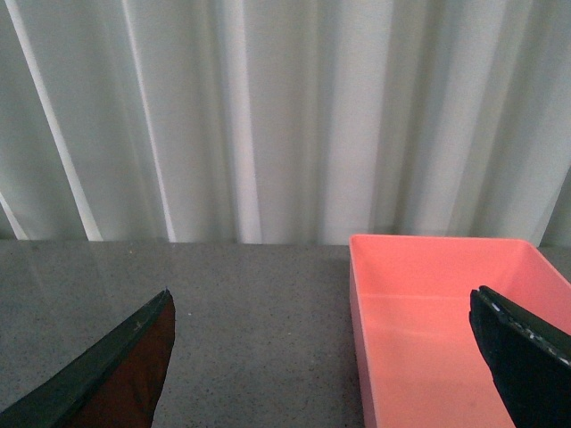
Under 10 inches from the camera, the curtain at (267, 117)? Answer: no
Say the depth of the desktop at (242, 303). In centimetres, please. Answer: 53.6 centimetres
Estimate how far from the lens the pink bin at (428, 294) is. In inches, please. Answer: 21.0 inches
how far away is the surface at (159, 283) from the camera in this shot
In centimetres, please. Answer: 57.4 centimetres
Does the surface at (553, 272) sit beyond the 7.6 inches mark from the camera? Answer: yes
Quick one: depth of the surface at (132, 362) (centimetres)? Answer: 7.7 centimetres
